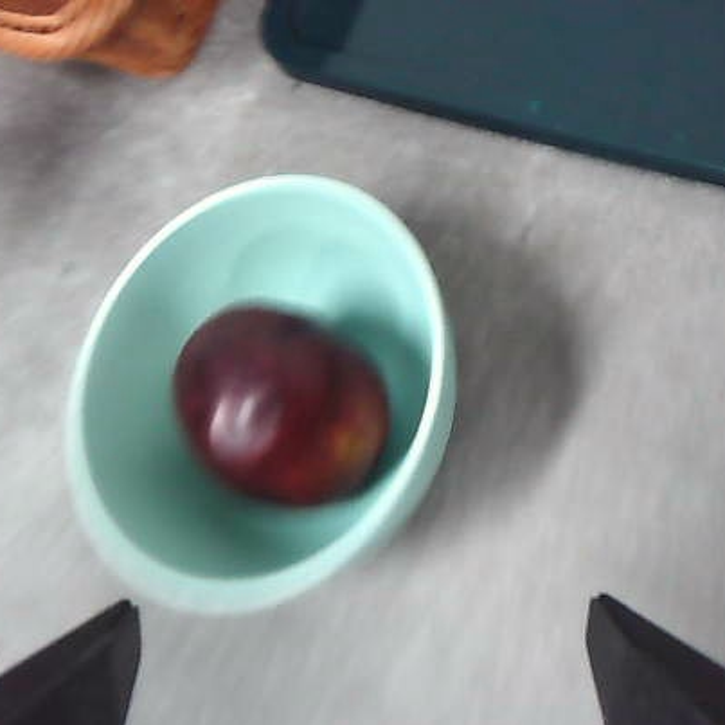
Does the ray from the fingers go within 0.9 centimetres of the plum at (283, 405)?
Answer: no
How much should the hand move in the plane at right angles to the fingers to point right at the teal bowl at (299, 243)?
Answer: 2.1 centimetres to the left, then 3.3 centimetres up
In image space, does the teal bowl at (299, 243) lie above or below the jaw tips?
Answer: above
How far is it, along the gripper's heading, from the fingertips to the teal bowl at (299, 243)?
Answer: 16.3 centimetres
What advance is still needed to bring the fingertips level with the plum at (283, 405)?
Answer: 9.9 centimetres
